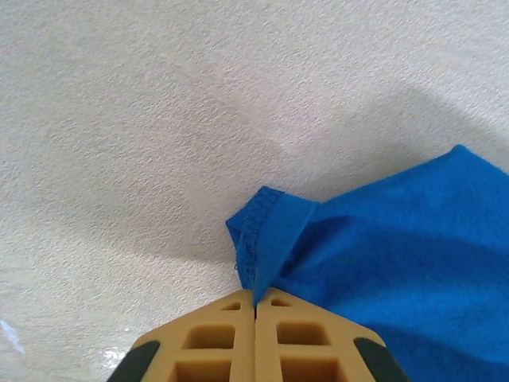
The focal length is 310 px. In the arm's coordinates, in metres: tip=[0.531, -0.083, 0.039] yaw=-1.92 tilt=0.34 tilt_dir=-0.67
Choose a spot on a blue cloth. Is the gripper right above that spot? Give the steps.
Blue cloth: at (403, 255)
Spot straight below the gripper: (248, 279)
Error right in the picture ~ 0.055 m
Error up in the picture ~ 0.008 m
Picture right, in the arm's axes = (cos(yaw), sin(yaw)) = (cos(-1.92), sin(-1.92)) = (-0.342, -0.940)
Picture up, in the arm's axes = (-sin(yaw), cos(yaw)) = (0.940, -0.342)
Move = error right * picture right + error up * picture up = 0.055 * (-0.342, -0.940) + 0.008 * (0.940, -0.342) = (-0.011, -0.054) m
New position = tip + move = (0.531, -0.083) + (-0.011, -0.054) = (0.520, -0.137) m
Distance to move = sqrt((-0.011)**2 + (-0.054)**2) = 0.055 m
Lined up (within 0.02 m)? 0.055 >= 0.02, so no
